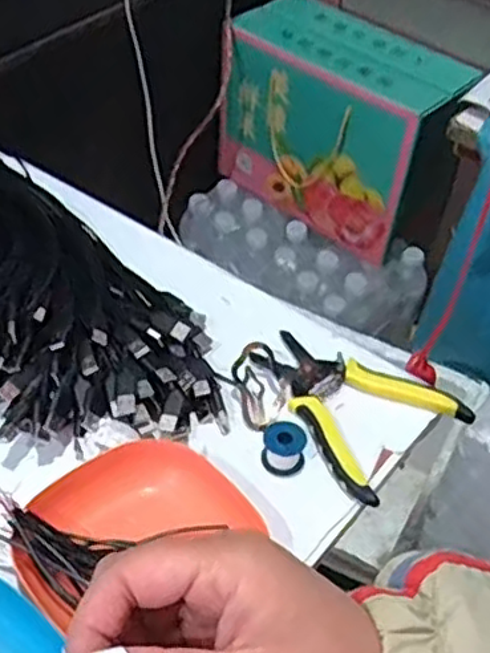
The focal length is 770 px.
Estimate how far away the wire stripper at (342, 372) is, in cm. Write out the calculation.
Edges: (245, 348), (379, 503)
Real span ≈ 15.4 cm
Span in pixels = √((379 − 245)² + (503 − 348)²) = 205 px
Depth = focal length × real span ÷ span in pixels = 770 × 15.4 ÷ 205 = 57.8 cm
